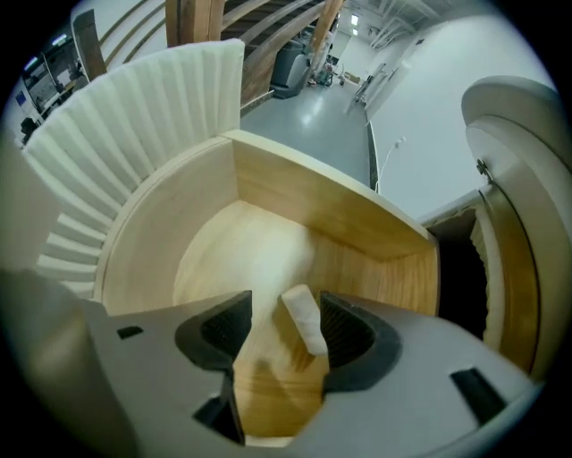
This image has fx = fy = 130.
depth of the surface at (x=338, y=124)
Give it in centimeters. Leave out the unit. 137.8
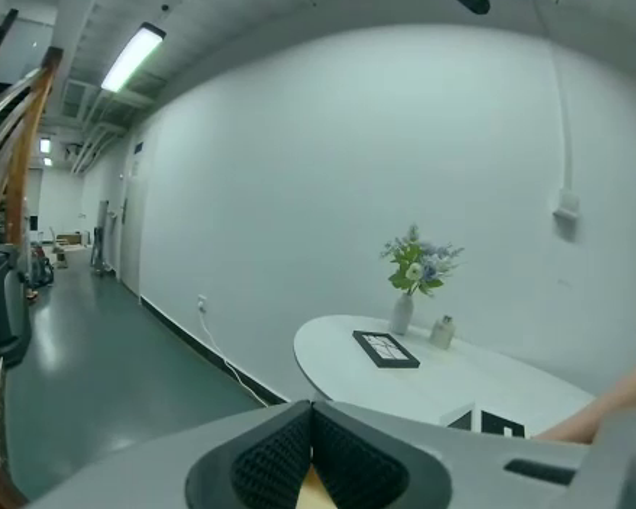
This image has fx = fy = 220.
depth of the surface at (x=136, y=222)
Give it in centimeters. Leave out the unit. 201.1
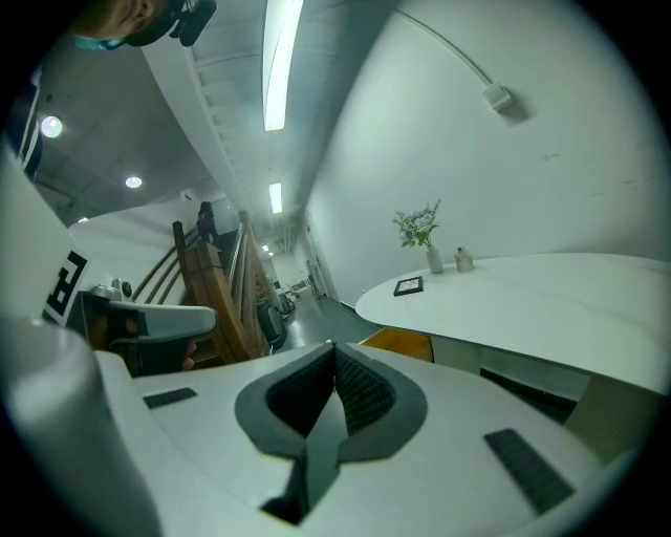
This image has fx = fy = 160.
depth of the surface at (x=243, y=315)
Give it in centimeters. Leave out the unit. 123.4
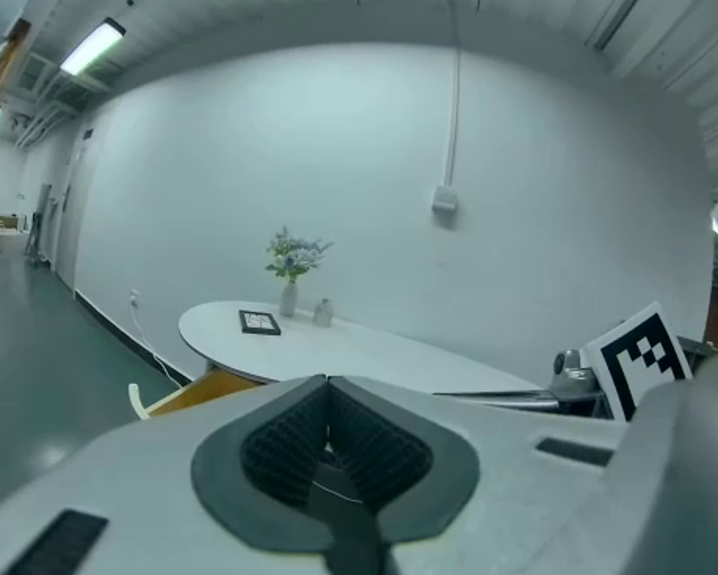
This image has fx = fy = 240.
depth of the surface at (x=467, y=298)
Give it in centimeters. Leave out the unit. 94.1
